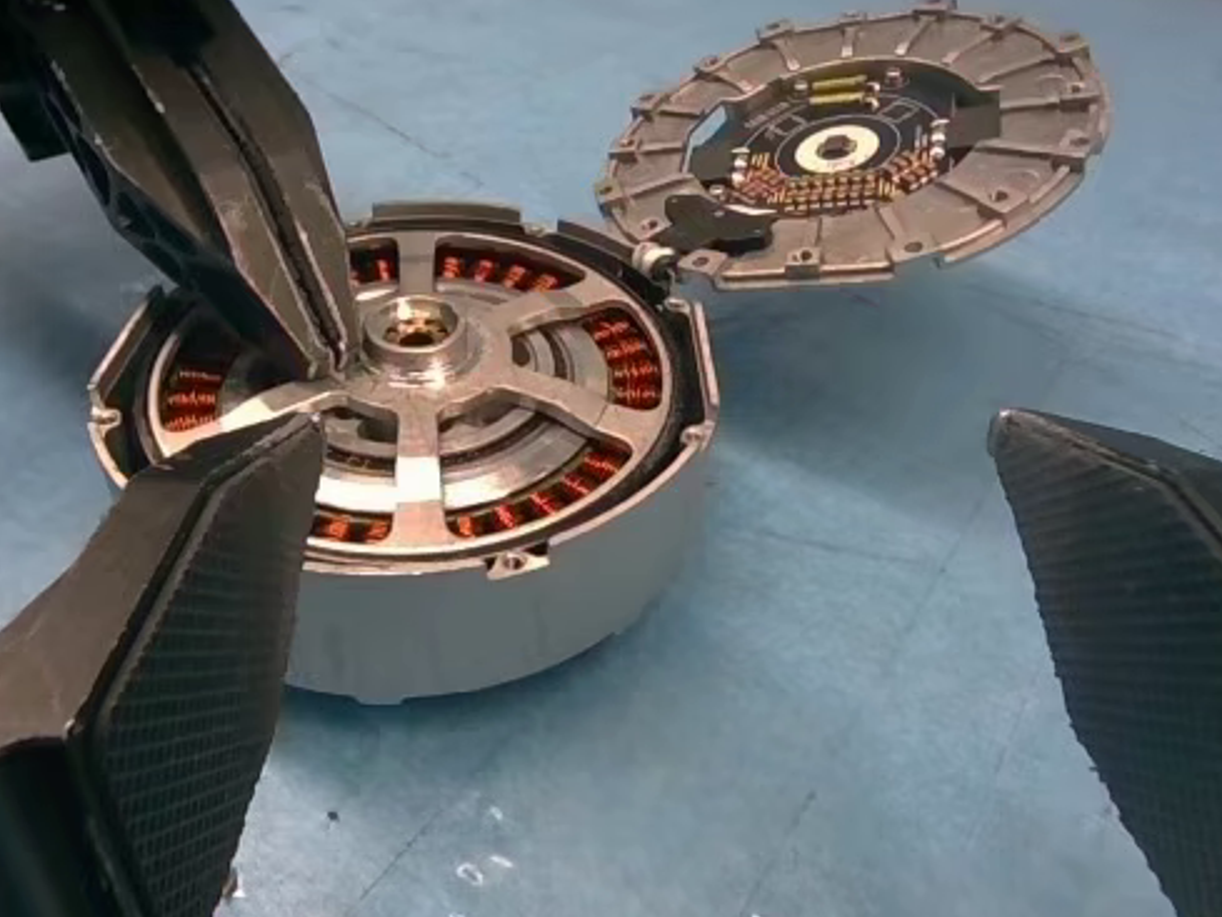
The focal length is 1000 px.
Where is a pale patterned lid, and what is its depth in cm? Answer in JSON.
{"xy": [853, 143], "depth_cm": 19.8}
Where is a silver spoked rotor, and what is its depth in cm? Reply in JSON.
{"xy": [418, 391], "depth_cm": 15.3}
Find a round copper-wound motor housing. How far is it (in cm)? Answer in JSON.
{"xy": [483, 610], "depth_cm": 12.4}
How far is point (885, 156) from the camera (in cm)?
19.2
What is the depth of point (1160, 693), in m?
0.077
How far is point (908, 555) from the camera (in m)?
0.166
